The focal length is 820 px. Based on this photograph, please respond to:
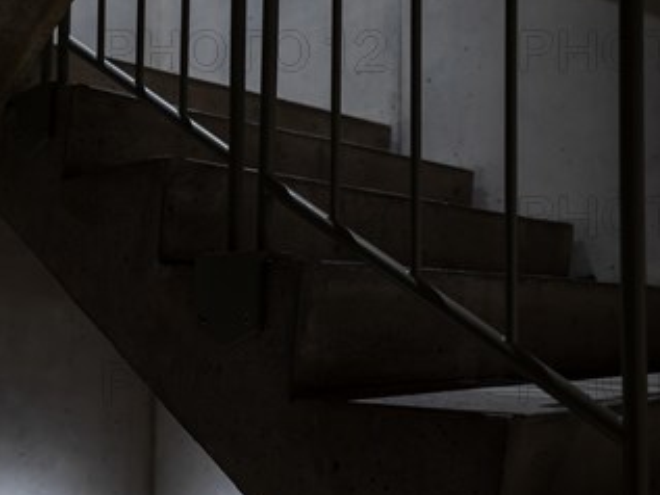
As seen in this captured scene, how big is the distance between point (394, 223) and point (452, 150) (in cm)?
105

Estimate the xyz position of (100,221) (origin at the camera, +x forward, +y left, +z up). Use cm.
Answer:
(140, 39, 4)

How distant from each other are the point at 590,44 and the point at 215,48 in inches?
77.6

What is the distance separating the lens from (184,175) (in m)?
1.31

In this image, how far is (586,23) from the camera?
2375 millimetres

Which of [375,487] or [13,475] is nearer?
[375,487]

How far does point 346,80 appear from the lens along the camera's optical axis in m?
3.06

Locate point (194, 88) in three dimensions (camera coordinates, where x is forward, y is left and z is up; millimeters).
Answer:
(2199, 363, 425)

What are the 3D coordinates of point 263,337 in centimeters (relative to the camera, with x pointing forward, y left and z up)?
(112, 9, -13)

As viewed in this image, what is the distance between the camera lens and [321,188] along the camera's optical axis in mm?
1638

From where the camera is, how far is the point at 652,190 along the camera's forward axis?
7.26 ft

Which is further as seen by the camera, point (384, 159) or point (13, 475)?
point (13, 475)

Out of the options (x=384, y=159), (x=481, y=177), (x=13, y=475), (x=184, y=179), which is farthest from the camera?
(x=13, y=475)

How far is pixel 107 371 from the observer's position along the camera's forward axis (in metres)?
3.44

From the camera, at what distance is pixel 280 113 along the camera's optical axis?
7.95ft

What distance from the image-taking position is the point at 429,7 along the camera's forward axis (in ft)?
9.22

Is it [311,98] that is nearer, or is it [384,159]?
[384,159]

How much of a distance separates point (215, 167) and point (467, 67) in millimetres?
1524

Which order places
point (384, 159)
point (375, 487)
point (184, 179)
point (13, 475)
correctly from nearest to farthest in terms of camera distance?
point (375, 487), point (184, 179), point (384, 159), point (13, 475)

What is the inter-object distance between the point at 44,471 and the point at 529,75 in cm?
237

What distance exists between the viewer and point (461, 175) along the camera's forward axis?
8.34 ft

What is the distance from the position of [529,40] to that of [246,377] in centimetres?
169

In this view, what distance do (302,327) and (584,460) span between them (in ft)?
1.28
